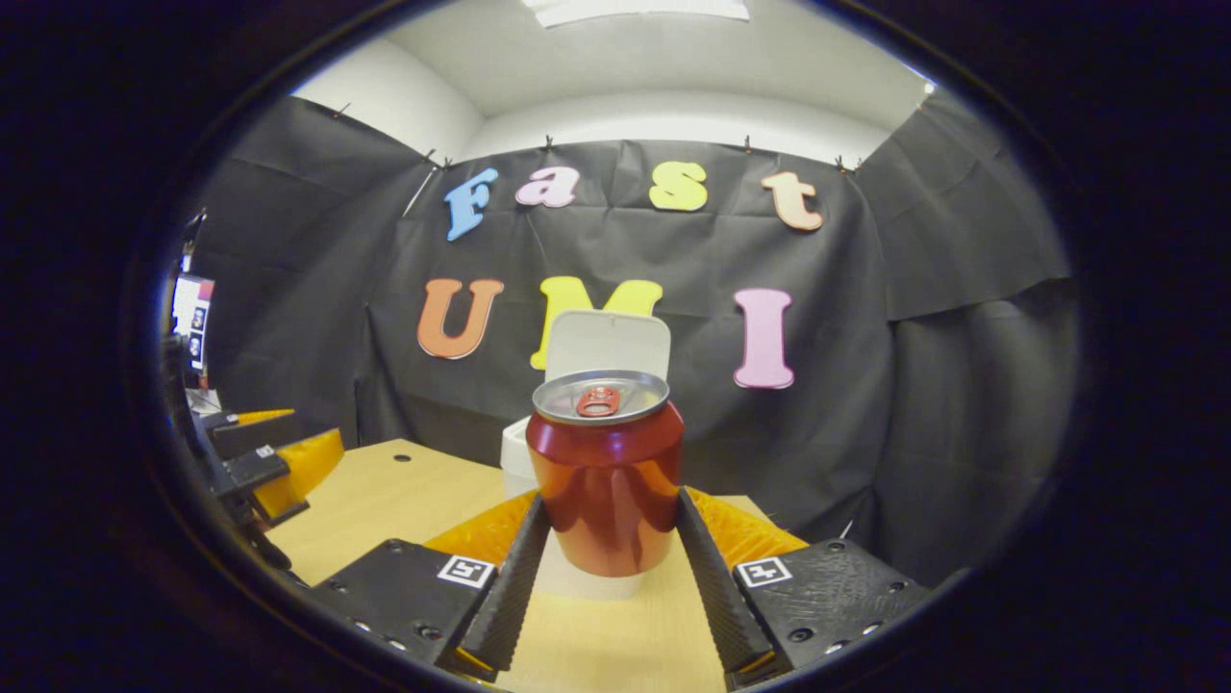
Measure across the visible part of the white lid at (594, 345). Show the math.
Real span ≈ 19.3 cm
Edge pixels: (548, 345), (669, 345)
Span in the image = 669 - 548 = 121 px
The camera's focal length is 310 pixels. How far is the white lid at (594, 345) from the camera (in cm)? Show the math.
Distance from the camera = focal length × real span / span in the image = 310 × 19.3 / 121 = 49.4 cm
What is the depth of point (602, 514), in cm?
9.9
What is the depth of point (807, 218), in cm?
74.1
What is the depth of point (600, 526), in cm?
10.1
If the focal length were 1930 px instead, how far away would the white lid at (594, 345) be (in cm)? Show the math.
Distance from the camera = focal length × real span / span in the image = 1930 × 19.3 / 121 = 307.8 cm
